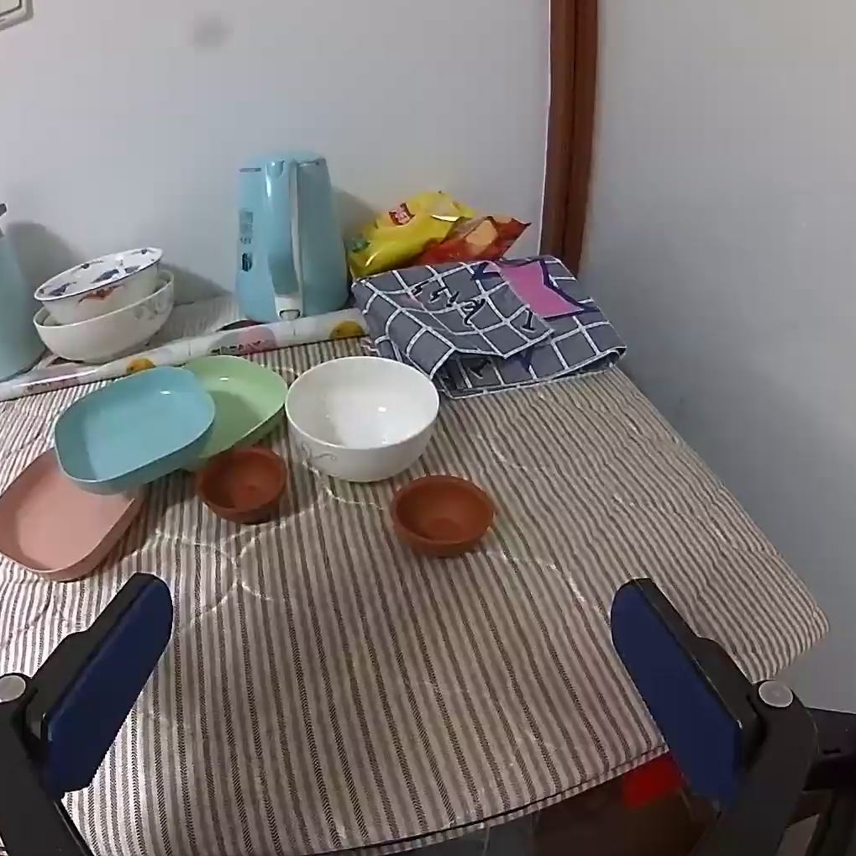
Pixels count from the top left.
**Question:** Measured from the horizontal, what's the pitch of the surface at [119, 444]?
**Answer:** 5 degrees

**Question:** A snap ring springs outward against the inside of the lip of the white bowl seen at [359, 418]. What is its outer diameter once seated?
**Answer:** 4.5 inches

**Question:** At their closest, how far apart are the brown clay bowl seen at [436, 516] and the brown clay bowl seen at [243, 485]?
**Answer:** 3.3 inches

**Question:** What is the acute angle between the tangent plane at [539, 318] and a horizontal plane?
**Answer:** 24 degrees

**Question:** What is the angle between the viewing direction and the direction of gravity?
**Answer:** 51 degrees

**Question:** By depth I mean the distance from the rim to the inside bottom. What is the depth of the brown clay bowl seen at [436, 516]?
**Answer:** 0.9 inches

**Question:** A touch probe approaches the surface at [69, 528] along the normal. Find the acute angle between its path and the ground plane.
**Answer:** 84 degrees

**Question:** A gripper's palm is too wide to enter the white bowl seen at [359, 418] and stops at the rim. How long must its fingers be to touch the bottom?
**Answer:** 1.9 inches

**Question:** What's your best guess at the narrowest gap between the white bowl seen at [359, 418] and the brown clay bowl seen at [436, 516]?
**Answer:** 0.4 inches

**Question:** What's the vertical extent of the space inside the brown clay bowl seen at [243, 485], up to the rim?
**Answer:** 0.7 inches

